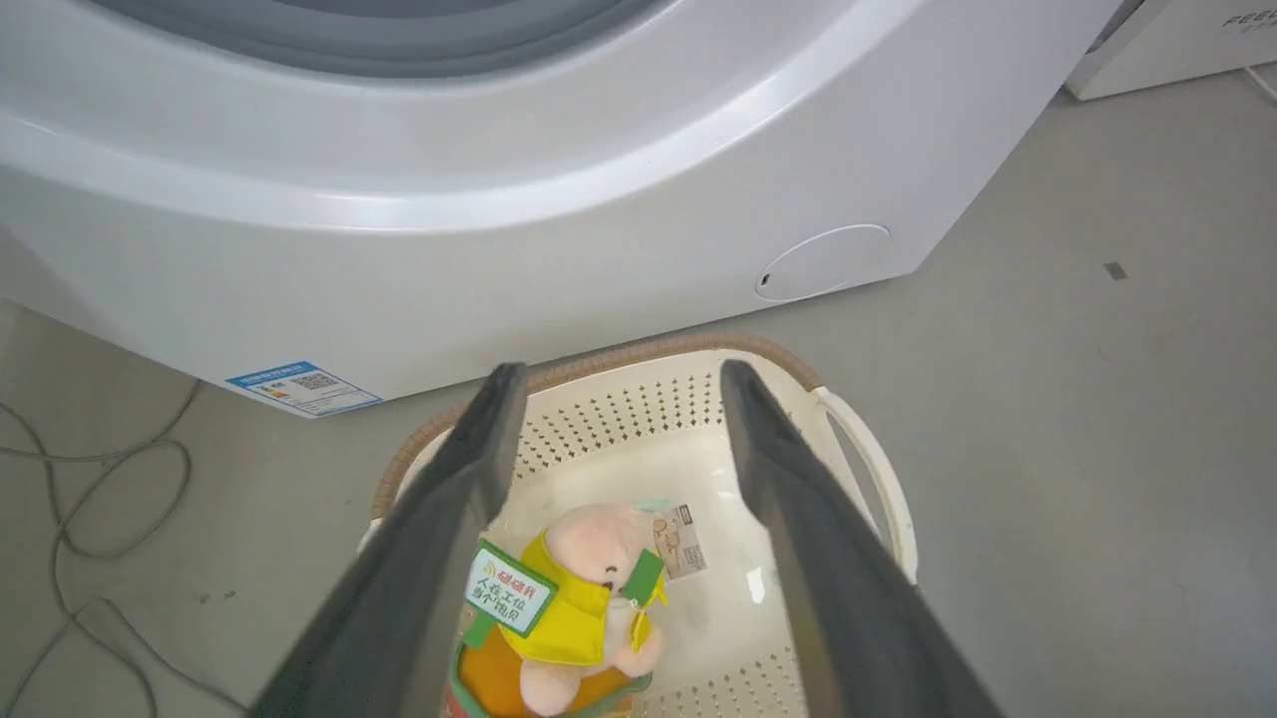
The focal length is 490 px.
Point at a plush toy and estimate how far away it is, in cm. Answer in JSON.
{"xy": [592, 636], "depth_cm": 27.9}
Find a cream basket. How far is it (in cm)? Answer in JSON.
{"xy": [623, 440], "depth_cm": 42.4}
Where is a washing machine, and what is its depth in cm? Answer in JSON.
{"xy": [352, 197], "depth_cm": 26.1}
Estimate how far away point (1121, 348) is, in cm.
44.4
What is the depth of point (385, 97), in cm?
22.2
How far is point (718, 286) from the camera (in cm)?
40.8
